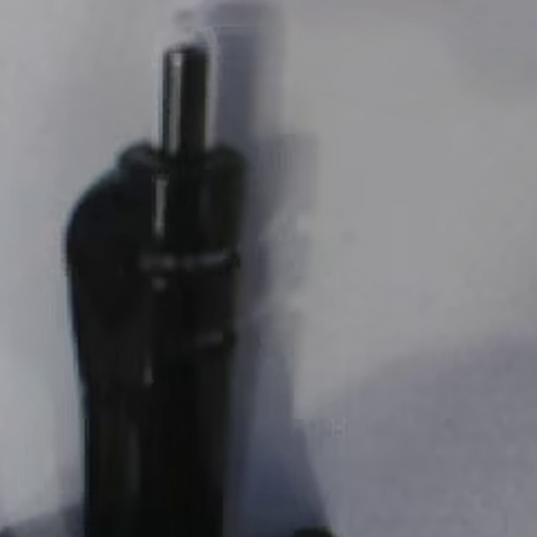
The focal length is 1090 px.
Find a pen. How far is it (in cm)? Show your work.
Location: (163, 404)
Edges: (86, 475), (224, 483)
Span in the image = √((224 − 86)² + (483 − 475)²) = 138 px
Physical span ≈ 1.3 cm
Distance from the camera = focal length × physical span / span in the image = 1090 × 1.3 / 138 = 10.3 cm
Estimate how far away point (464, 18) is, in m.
0.093
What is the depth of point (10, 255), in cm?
10.4
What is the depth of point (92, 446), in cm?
10.4
